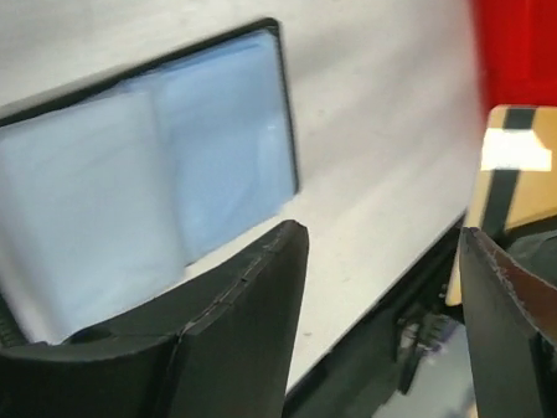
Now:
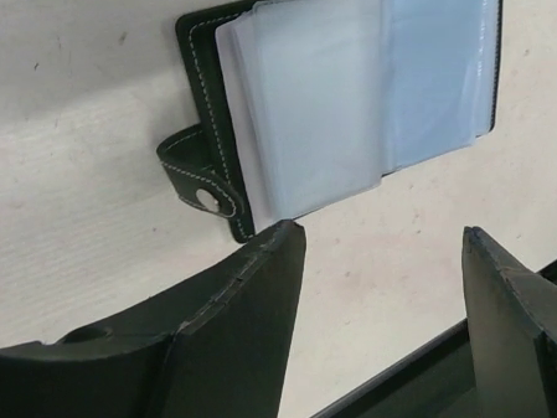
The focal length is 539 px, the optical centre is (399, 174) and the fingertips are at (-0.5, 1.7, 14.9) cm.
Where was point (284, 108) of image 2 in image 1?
[54, 231]
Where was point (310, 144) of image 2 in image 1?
[95, 258]
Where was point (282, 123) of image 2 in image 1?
[54, 246]
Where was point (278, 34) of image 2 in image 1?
[30, 157]
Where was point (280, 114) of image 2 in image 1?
[51, 238]
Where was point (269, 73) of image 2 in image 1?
[27, 199]
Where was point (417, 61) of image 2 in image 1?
[205, 148]
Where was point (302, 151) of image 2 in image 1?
[86, 268]
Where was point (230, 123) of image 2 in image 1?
out of view
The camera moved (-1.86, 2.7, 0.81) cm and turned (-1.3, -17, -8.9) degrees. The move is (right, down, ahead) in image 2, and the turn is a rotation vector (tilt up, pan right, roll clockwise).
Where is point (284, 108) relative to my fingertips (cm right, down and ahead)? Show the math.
Match in image 1: (54, 231)
Lens distortion: small
With the camera's turn undone = (54, 231) rotated by (1.3, 17, 8.9) degrees = (245, 177)
Shift in y = 177 − 108 = 69 px
Pixels from centre = 177 − 174 = 3 px
Depth = (focal length × move down − pixels from centre × move ahead) / shift = (539 × 2.7 − 3 × 0.81) / 69 = (1455.3 − 2.43) / 69 = 1452.87 / 69 = 21.1 cm
Right of the camera = (x − centre x) × depth / focal length = (284 − 399) × 21.1 / 539 = -4.5 cm
Down from the camera = (y − centre y) × depth / focal length = (108 − 174) × 21.1 / 539 = -2.6 cm
From the fingertips = (right, down, depth) − fingertips = (-4.5, -2.6, 21.1) − (-0.5, 1.7, 14.9) = (-4.0, -4.3, 6.2) cm
If I closed now, would that point be between the fingertips? no
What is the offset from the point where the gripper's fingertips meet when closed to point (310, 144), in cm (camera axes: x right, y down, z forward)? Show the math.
Match in image 1: (95, 258)
Lens distortion: small
With the camera's turn undone = (95, 258) rotated by (1.3, 17, 8.9) degrees = (273, 206)
Shift in y = 206 − 144 = 62 px
Pixels from centre = 206 − 174 = 32 px
Depth = (focal length × move down − pixels from centre × move ahead) / shift = (539 × 2.7 − 32 × 0.81) / 62 = (1455.3 − 25.92) / 62 = 1429.38 / 62 = 23.1 cm
Right of the camera = (x − centre x) × depth / focal length = (310 − 399) × 23.1 / 539 = -3.8 cm
Down from the camera = (y − centre y) × depth / focal length = (144 − 174) × 23.1 / 539 = -1.3 cm
From the fingertips = (right, down, depth) − fingertips = (-3.8, -1.3, 23.1) − (-0.5, 1.7, 14.9) = (-3.3, -3.0, 8.2) cm
If I closed now, would that point be between the fingertips? no
